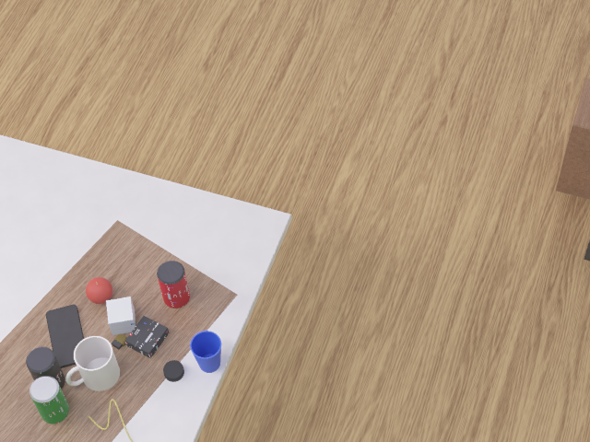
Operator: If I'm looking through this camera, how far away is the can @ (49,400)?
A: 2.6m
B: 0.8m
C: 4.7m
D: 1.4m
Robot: A: 2.6m
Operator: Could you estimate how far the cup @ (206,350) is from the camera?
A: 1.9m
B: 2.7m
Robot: B: 2.7m
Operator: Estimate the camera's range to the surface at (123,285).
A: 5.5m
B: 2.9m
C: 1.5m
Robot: B: 2.9m
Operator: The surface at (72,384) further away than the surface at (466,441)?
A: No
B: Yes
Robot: A: No
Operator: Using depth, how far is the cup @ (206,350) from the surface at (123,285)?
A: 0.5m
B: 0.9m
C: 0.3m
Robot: C: 0.3m
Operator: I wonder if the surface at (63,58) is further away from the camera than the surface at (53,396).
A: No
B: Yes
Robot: B: Yes
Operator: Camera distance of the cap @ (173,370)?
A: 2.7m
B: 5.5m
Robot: A: 2.7m
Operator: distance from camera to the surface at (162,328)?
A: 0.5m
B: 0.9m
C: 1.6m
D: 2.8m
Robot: D: 2.8m
